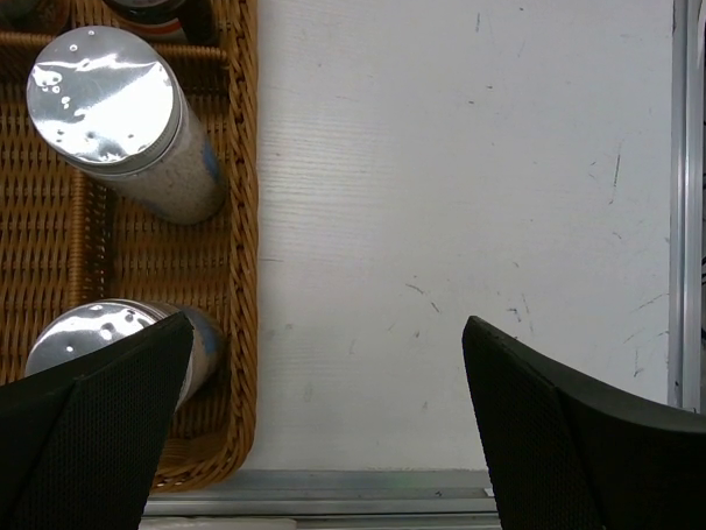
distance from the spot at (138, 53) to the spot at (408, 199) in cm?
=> 22.5
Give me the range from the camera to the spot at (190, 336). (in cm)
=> 15.1
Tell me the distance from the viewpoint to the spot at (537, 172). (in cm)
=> 38.4
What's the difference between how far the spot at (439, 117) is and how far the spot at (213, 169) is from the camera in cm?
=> 9.8
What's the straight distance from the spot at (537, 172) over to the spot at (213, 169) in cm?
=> 26.3
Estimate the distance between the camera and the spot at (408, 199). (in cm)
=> 36.3
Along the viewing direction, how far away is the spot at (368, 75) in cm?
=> 36.5
